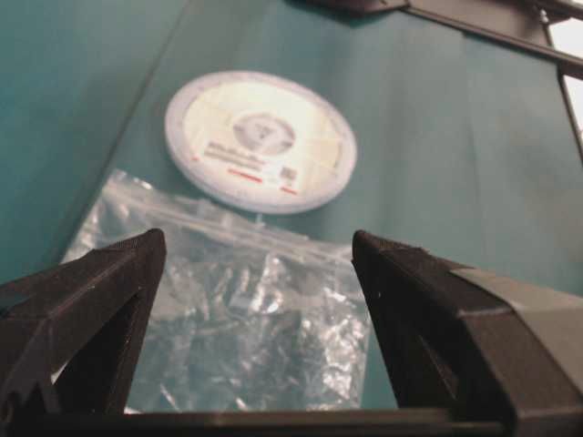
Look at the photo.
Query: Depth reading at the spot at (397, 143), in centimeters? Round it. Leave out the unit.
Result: 57
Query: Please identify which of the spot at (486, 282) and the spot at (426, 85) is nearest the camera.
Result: spot at (486, 282)
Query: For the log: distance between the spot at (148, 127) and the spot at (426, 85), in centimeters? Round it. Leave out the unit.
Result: 31
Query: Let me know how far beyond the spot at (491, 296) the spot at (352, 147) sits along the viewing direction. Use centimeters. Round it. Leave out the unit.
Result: 45
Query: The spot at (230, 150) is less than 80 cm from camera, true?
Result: Yes.
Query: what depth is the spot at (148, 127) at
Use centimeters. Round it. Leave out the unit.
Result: 51
